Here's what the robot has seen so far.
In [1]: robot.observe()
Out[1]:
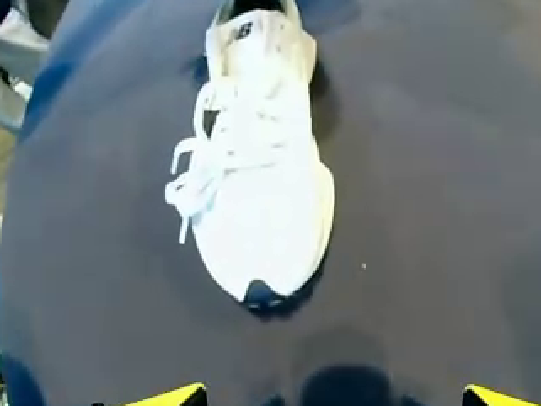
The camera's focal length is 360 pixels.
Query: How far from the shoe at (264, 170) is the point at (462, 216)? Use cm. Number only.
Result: 16.3
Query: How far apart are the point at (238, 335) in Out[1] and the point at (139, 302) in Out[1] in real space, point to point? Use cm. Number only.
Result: 9.4
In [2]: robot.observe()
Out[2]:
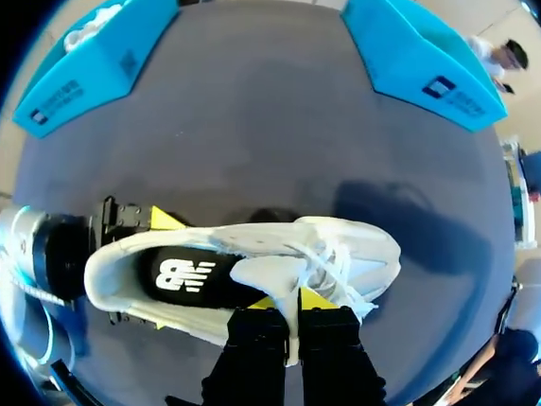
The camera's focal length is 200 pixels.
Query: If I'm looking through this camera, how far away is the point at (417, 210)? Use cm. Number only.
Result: 23.9
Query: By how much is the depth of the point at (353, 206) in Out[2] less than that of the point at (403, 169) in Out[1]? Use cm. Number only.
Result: 5.2
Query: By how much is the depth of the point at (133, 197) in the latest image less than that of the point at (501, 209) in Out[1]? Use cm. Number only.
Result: 4.1
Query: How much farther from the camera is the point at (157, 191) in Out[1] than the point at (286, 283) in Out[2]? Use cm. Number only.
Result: 21.4
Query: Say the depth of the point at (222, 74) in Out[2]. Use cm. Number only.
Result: 24.8
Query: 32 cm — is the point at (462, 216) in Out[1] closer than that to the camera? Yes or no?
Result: Yes.
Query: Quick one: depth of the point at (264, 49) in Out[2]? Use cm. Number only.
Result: 26.2
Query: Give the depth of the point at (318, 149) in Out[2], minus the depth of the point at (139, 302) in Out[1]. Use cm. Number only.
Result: -4.0
